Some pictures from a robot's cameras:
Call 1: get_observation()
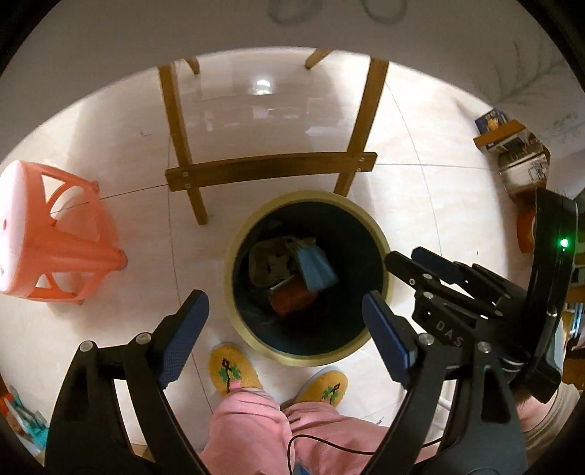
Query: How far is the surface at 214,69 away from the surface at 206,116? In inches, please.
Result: I'd say 8.2 in.
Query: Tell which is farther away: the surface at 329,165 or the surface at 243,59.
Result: It would be the surface at 243,59.
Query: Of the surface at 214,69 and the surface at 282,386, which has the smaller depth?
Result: The surface at 282,386 is closest.
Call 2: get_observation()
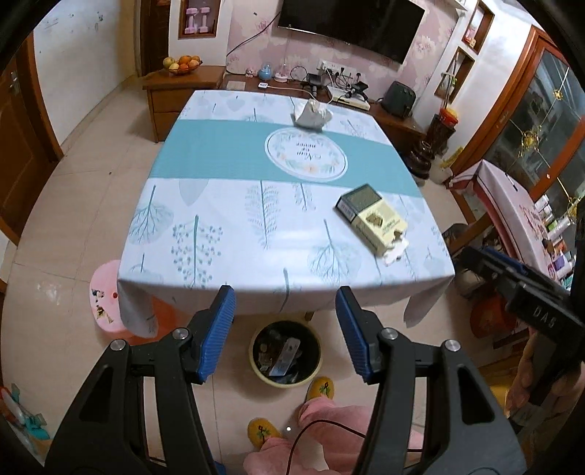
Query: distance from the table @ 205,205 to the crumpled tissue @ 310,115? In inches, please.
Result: Estimated: 14.2 in.
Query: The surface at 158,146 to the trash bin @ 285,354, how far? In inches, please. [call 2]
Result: Approximately 60.2 in.
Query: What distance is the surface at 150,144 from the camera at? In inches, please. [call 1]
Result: That's 20.2 in.
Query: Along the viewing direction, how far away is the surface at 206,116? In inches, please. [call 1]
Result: Roughly 21.7 in from the viewpoint.
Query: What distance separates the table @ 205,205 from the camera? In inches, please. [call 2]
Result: About 14.6 in.
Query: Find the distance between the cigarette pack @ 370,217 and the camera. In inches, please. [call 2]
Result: Roughly 15.6 in from the viewpoint.
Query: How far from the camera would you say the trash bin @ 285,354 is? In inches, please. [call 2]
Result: It's 29.0 in away.
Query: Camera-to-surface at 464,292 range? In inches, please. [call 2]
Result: Around 46.6 in.
